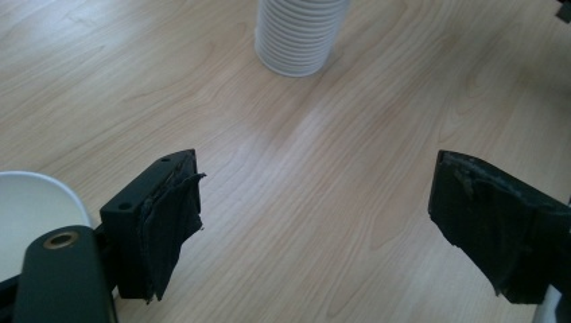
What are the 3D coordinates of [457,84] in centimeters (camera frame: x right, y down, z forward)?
(18.4, -8.3, 31.2)

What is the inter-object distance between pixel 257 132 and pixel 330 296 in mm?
137

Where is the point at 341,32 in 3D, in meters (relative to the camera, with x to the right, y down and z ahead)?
(0.060, -0.138, 0.313)

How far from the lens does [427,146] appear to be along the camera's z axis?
0.270 metres

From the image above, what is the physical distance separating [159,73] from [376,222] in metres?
0.220

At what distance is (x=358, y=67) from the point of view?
0.295m

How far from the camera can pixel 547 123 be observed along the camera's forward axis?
0.312 meters

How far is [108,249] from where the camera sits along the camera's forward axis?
0.210ft

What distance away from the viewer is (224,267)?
0.648ft

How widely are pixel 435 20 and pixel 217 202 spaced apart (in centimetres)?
33.4

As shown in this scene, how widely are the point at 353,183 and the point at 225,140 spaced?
110 mm

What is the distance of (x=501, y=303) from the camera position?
0.222 m

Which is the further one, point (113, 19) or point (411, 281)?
point (113, 19)

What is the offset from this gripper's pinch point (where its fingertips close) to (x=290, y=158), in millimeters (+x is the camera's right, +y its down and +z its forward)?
(-6, -10, 127)

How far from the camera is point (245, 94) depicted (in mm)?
258

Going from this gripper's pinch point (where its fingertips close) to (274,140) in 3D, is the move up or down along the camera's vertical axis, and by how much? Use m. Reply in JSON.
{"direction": "up", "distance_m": 0.025}

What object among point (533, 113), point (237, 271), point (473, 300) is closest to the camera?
point (237, 271)

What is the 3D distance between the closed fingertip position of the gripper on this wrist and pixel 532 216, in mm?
68

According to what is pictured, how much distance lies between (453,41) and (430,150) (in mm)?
162

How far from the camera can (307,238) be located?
21.5 centimetres

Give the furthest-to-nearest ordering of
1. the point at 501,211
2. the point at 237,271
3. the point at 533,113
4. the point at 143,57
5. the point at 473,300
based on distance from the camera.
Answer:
the point at 533,113, the point at 143,57, the point at 473,300, the point at 237,271, the point at 501,211

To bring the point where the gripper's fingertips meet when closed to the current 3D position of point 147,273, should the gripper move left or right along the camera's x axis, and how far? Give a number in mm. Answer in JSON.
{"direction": "left", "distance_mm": 41}

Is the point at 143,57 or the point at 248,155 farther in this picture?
the point at 143,57

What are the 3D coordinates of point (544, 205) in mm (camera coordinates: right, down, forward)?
(54, 9, 60)

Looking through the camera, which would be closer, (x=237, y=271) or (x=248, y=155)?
(x=237, y=271)

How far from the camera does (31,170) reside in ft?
0.659

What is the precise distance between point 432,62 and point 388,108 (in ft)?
0.305
